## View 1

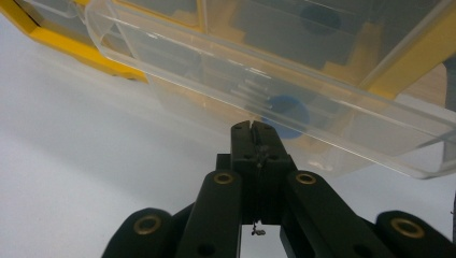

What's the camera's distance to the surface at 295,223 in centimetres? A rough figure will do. About 7cm
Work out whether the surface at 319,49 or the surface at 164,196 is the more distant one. The surface at 164,196
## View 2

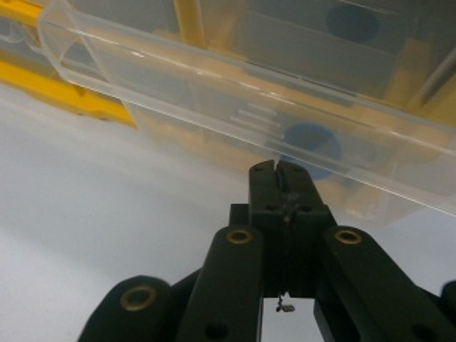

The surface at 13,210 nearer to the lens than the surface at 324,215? No
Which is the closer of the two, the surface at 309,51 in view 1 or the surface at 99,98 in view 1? The surface at 309,51 in view 1
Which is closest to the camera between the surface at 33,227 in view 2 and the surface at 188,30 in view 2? The surface at 188,30 in view 2
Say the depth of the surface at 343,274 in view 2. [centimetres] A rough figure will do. About 6cm
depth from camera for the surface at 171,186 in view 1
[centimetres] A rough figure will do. About 25cm
